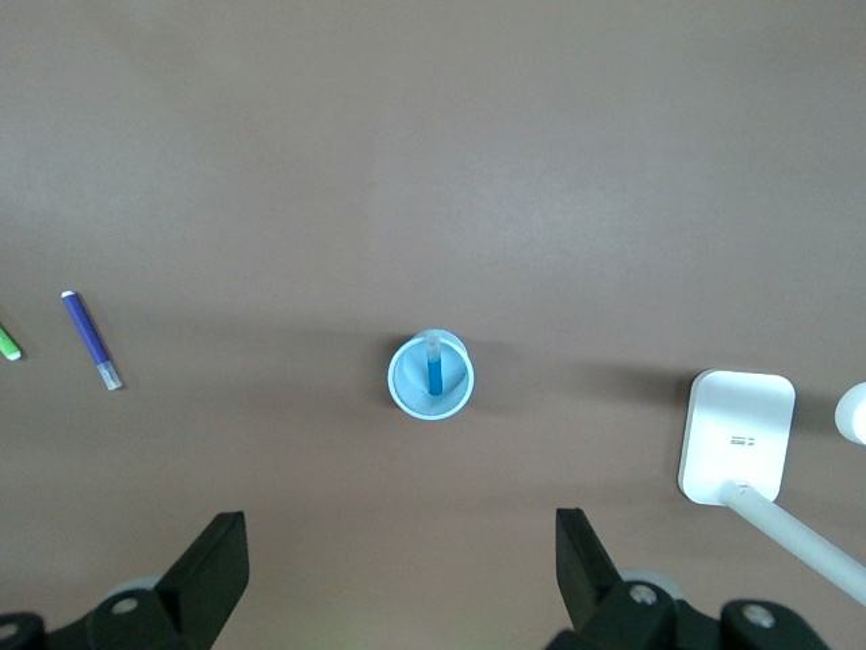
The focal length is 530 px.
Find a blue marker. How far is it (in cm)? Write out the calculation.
Location: (85, 328)
Opposite edges: (67, 291), (115, 388)
Apparent span = √((115 − 67)² + (388 − 291)²) = 108 px
Physical span ≈ 13.2 cm
Distance = focal length × physical span / apparent span = 530 × 13.2 / 108 = 64.8 cm
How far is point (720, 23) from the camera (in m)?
0.579
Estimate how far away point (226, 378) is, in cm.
65.6
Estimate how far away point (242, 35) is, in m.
0.599
